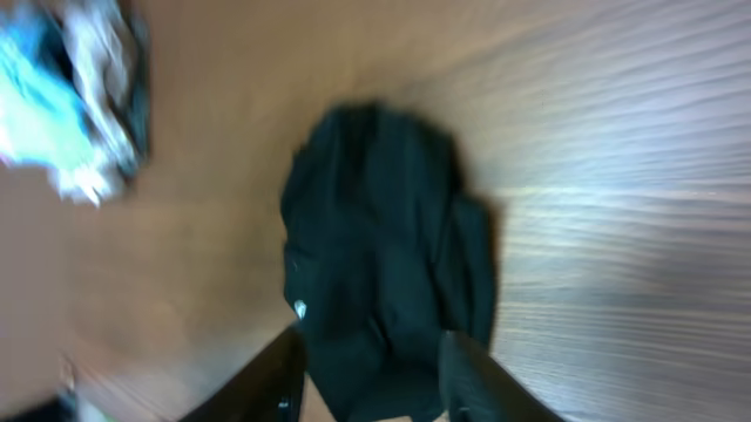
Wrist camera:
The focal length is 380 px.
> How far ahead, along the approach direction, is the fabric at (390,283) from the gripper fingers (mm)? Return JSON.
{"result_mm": 180}
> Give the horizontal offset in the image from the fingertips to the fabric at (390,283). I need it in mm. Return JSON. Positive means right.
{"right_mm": 13}
